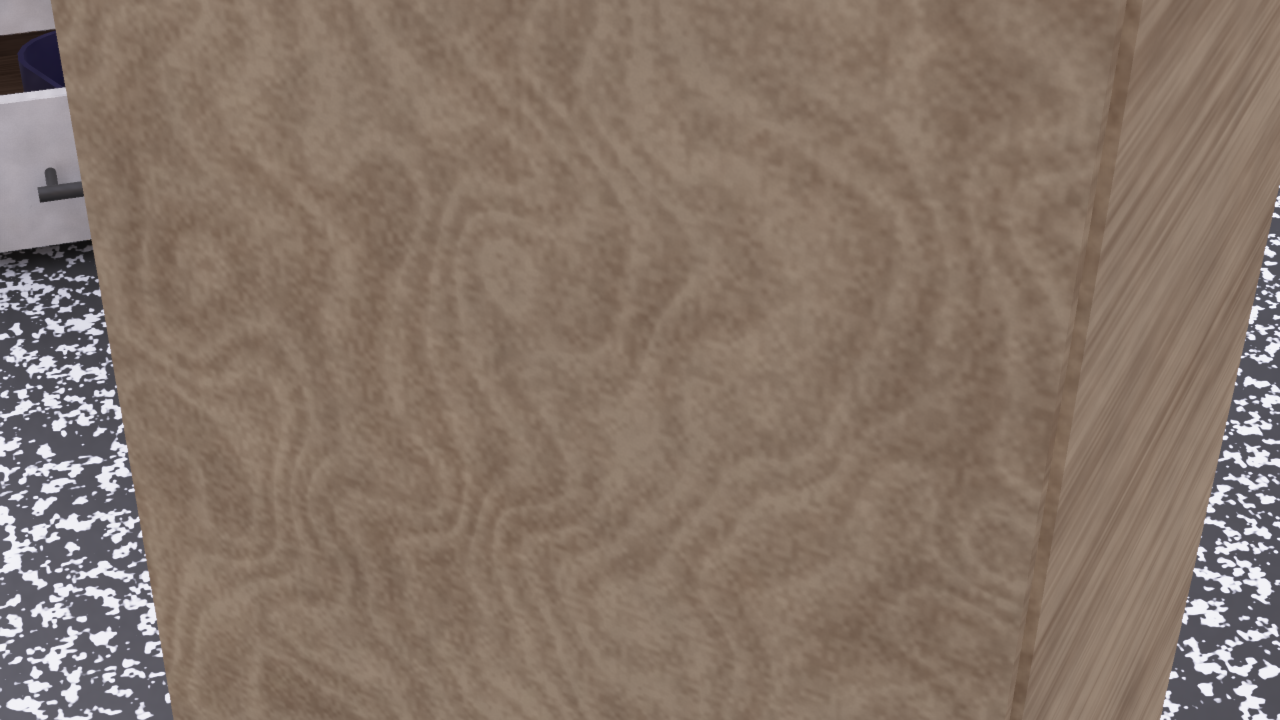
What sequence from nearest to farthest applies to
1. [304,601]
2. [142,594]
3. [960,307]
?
[960,307], [304,601], [142,594]

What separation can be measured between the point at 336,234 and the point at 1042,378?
214 mm

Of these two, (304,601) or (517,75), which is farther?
(304,601)

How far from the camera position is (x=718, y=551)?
0.58 metres

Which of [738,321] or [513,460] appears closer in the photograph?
[738,321]

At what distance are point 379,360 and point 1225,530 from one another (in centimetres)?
76.2

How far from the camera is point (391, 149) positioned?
56.0cm

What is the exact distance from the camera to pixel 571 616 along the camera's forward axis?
62.5 centimetres

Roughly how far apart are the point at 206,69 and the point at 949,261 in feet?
0.75

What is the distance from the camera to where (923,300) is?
1.639 ft

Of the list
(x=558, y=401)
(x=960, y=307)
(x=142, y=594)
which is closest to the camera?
(x=960, y=307)

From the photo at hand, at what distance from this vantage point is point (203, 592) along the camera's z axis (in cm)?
71.3

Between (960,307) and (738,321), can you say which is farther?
(738,321)

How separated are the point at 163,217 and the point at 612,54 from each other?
18.4cm

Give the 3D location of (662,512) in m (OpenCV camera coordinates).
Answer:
(0.007, 0.044, 0.582)

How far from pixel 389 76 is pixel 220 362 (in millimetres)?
141

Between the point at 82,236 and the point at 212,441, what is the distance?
2.728 ft

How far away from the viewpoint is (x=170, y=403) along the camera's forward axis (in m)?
0.67

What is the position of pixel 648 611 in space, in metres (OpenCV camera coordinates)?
(0.003, 0.076, 0.606)

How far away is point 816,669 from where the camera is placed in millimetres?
585

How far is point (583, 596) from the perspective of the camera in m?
0.62

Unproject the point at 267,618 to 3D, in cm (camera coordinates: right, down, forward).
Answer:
(-13.1, 9.1, 70.2)

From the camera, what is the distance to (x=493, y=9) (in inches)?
20.37
